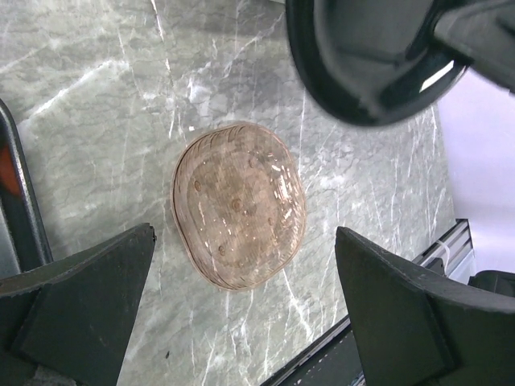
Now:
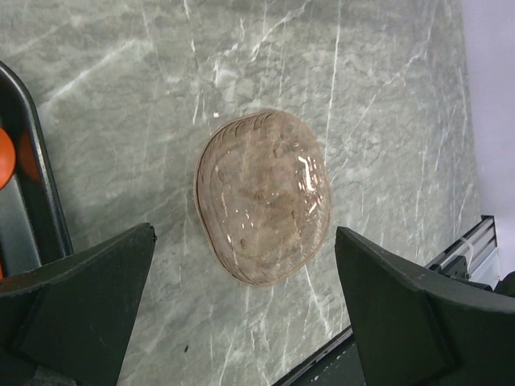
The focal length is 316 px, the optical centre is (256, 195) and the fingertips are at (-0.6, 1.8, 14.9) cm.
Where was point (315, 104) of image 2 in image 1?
[287, 117]
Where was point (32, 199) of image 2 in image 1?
[12, 211]
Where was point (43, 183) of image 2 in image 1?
[23, 195]
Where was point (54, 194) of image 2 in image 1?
[34, 205]
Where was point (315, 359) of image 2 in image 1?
[298, 362]
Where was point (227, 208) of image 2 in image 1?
[204, 216]
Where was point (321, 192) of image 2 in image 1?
[296, 200]
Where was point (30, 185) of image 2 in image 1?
[10, 198]
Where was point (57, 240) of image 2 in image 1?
[37, 249]
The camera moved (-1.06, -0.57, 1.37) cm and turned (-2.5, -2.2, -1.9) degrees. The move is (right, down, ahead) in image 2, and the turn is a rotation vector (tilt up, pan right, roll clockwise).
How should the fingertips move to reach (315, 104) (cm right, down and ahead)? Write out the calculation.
Match in image 1: (287, 117)
Lens distortion: small
Without the rotation = (287, 117) rotated by (2.5, 2.2, 1.9) degrees = (303, 103)
Shift in x = 303 - 315 = -12 px
Pixels from centre = 303 - 256 = 47 px
Depth = (focal length * move right - pixels from centre * move ahead) / shift = (316 * (-1.06) - 47 * 1.37) / (-12) = (-334.96 - 64.39) / (-12) = -399.35 / (-12) = 33.3 cm
Right of the camera = (x - centre x) * depth / focal length = (315 - 256) * 33.3 / 316 = 6.2 cm
Down from the camera = (y - centre y) * depth / focal length = (104 - 195) * 33.3 / 316 = -9.6 cm
Offset = (right, down, depth) - fingertips = (6.2, -9.6, 33.3) - (-0.6, 1.8, 14.9) = (6.8, -11.4, 18.4) cm
If I closed now, would that point be between the fingertips? no
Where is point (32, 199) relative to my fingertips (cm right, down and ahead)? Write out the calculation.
Match in image 1: (12, 211)
Lens distortion: small
Without the rotation = (12, 211) rotated by (2.5, 2.2, 1.9) degrees = (31, 189)
Shift in y = 189 - 199 = -10 px
Pixels from centre = 189 - 195 = -6 px
Depth = (focal length * move down - pixels from centre * move ahead) / shift = (316 * (-0.57) - (-6) * 1.37) / (-10) = (-180.12 - (-8.22)) / (-10) = -171.9 / (-10) = 17.2 cm
Right of the camera ~ -12.4 cm
Down from the camera ~ 0.2 cm
Offset = (right, down, depth) - fingertips = (-12.4, 0.2, 17.2) - (-0.6, 1.8, 14.9) = (-11.8, -1.6, 2.3) cm
If I closed now, would that point be between the fingertips? no
